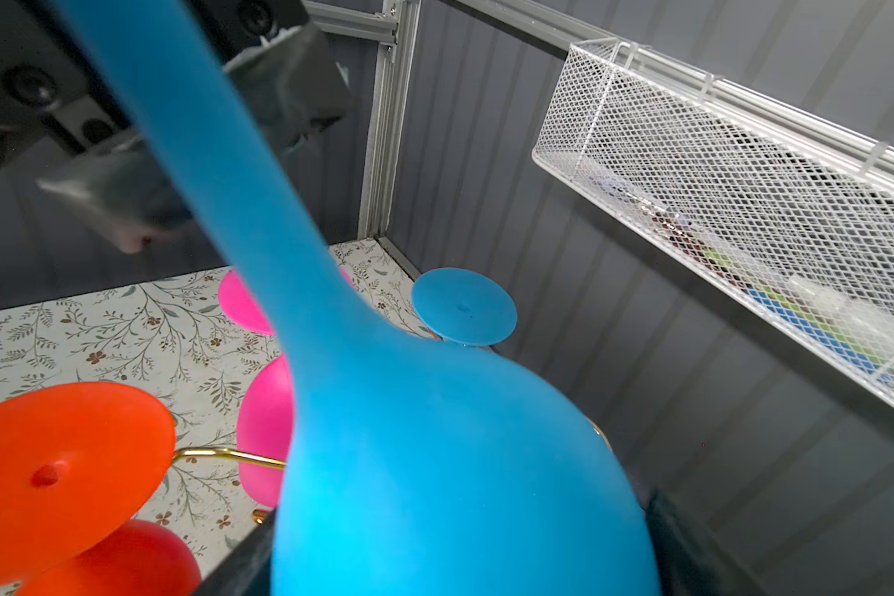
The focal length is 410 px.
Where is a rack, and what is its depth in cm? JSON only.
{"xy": [784, 195], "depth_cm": 33.8}
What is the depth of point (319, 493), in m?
0.06
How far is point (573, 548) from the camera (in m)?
0.06
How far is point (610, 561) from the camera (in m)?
0.06
